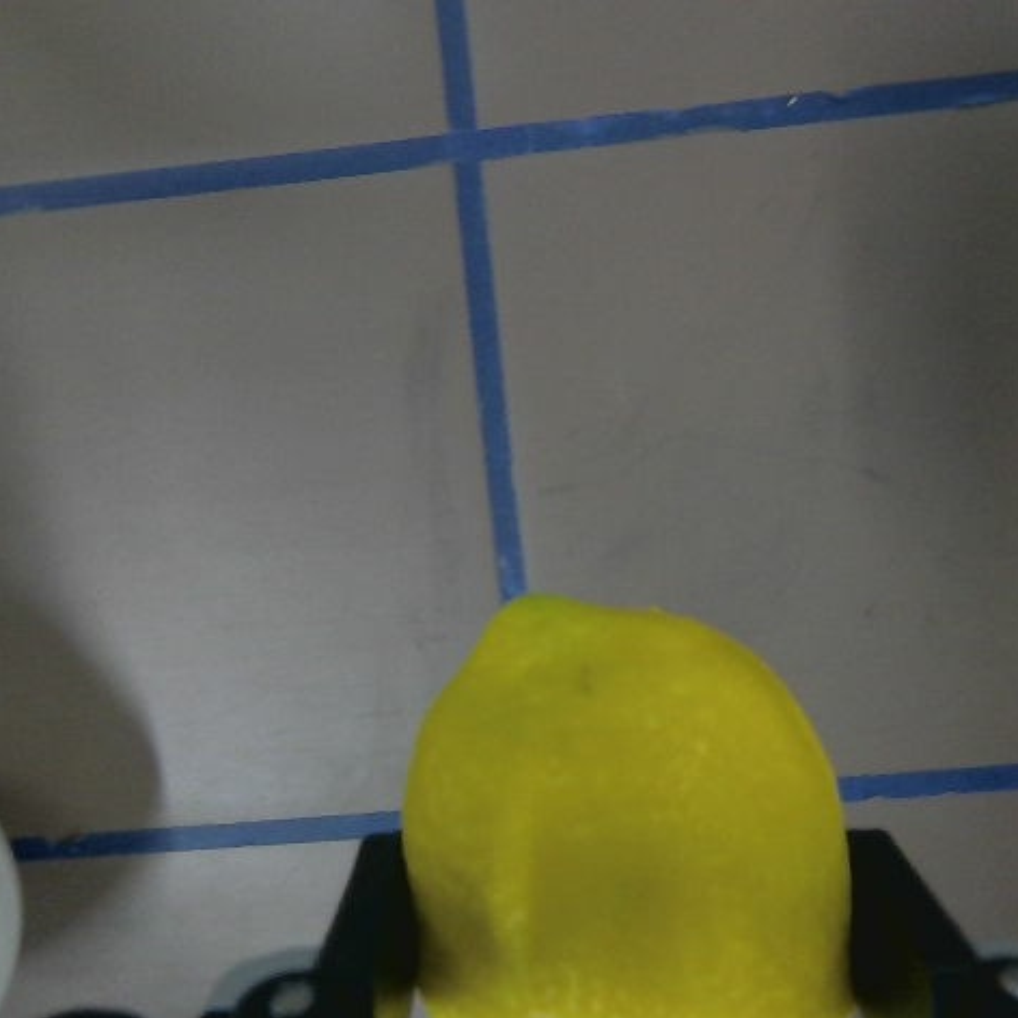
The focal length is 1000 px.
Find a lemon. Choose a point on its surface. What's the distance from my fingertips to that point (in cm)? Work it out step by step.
Where the fingertips would meet: pixel (623, 878), depth ~ 16.0 cm
Lemon: pixel (624, 840), depth ~ 12.5 cm
Forward = object depth - fingertip depth = 12.5 - 16.0 = -3.5 cm
Right of the fingertips ~ -0.2 cm
Down from the fingertips ~ -1.7 cm
Total distance = sqrt(forward**2 + right**2 + down**2) = sqrt((-3.5)**2 + (-0.2)**2 + (-1.7)**2) = 3.9 cm
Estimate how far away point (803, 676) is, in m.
0.360
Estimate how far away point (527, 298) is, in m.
0.344
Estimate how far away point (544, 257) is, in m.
0.342
